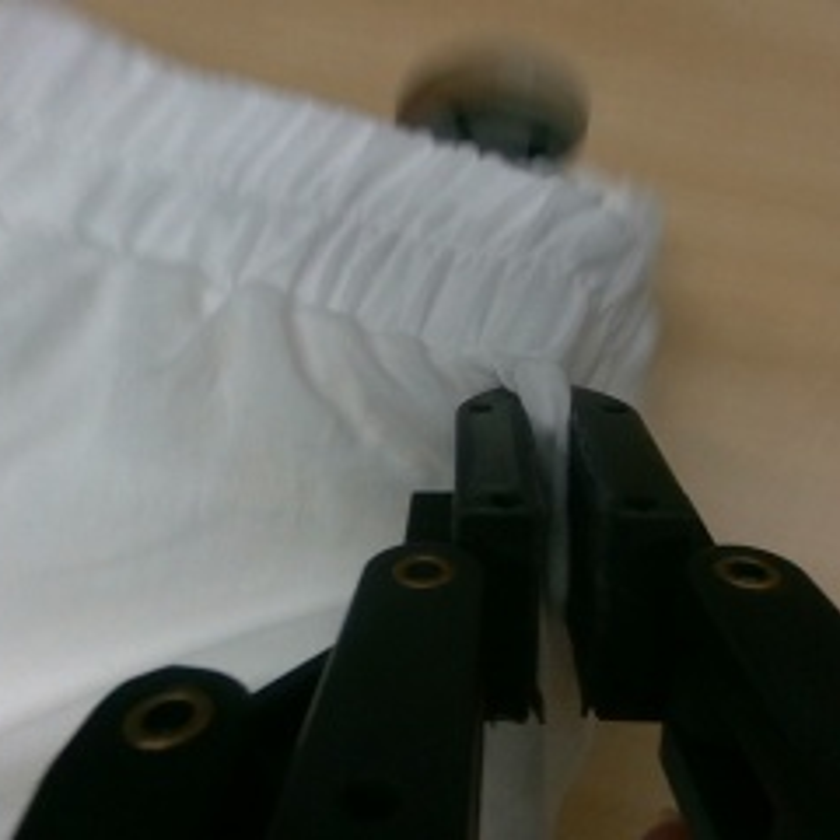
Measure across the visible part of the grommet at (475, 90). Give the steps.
Physical span ≈ 4.9 cm
Edge pixels: (414, 72), (585, 124)
Span in pixels = √((585 − 414)² + (124 − 72)²) = 179 px
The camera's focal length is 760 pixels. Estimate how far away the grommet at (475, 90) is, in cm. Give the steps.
Depth = focal length × physical span / span in pixels = 760 × 4.9 / 179 = 20.8 cm
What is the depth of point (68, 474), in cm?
13.8
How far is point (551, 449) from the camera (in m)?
0.096
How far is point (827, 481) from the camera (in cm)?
15.7
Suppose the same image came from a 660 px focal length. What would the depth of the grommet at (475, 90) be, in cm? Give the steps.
Depth = focal length × physical span / span in pixels = 660 × 4.9 / 179 = 18.1 cm
